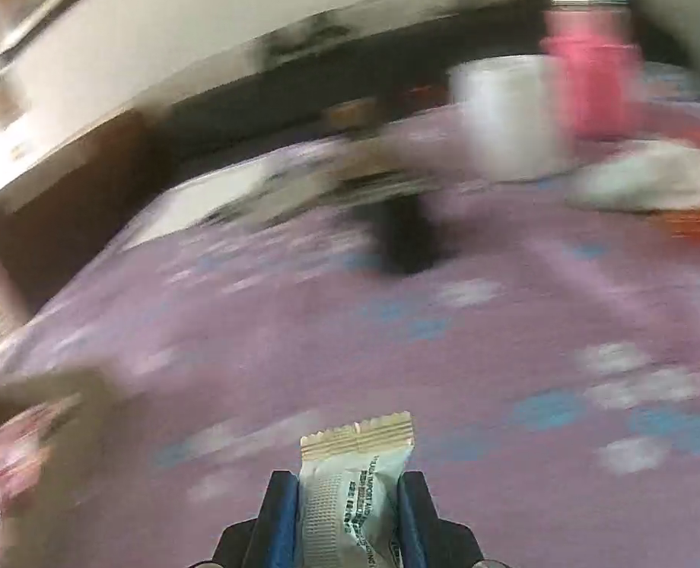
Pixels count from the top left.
[request] please estimate depth for the pink bottle
If it isn't there, say 'NOT_FOUND'.
[reply] About 39.0 centimetres.
[request] What's the extra depth of the spot at (88, 50) beyond the white tub near (510, 118)? If it isn't there, say 'NOT_FOUND'.
[reply] About 131.2 centimetres.
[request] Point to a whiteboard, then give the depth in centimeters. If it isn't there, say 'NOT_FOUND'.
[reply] NOT_FOUND
